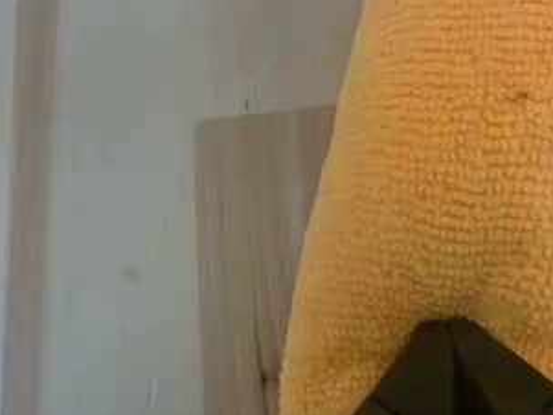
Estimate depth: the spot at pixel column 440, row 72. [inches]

4.5 inches.

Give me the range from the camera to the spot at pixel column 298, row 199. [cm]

15.5 centimetres.

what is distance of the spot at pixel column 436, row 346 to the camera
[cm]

8.9 centimetres.

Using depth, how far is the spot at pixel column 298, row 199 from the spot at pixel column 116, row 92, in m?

0.056 metres.

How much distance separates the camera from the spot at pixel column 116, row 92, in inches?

6.6 inches.

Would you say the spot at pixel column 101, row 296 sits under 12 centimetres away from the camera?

Nope.

